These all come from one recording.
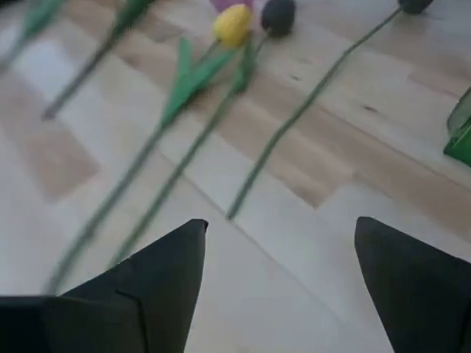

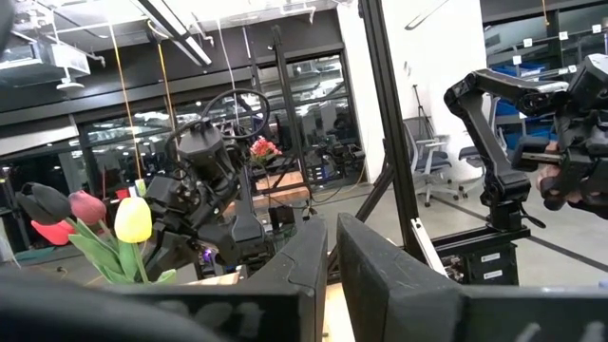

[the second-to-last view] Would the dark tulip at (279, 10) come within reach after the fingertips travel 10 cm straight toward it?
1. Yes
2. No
2
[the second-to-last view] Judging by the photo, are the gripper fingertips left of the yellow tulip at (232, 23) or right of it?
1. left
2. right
2
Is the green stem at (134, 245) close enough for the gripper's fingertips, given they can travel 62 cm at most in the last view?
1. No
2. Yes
2
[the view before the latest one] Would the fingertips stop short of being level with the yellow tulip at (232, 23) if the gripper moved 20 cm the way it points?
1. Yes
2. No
1
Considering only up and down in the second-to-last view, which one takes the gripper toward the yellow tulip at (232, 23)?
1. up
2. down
1
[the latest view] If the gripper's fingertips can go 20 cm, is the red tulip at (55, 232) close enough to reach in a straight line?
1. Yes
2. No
2
